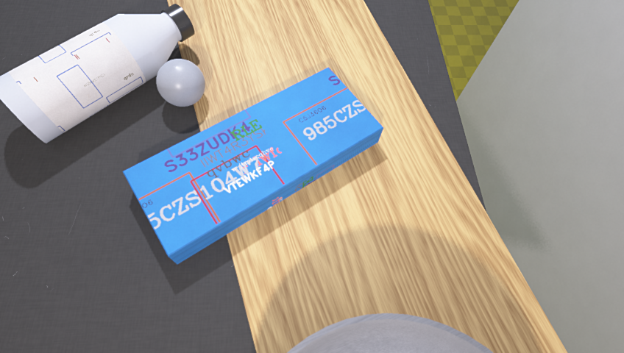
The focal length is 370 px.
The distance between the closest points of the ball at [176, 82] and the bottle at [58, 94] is 0.2 inches.
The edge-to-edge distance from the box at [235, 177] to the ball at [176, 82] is 1.4 inches.
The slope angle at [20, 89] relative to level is 19 deg.
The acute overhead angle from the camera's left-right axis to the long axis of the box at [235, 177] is 35 deg.
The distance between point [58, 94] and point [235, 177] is 5.7 inches.
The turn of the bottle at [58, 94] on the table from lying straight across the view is 45 deg.
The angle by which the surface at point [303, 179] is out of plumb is 1 deg.
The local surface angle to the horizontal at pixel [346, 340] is 65 deg.
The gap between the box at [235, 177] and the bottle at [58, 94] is 2.6 inches.
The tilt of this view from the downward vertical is 27 deg.
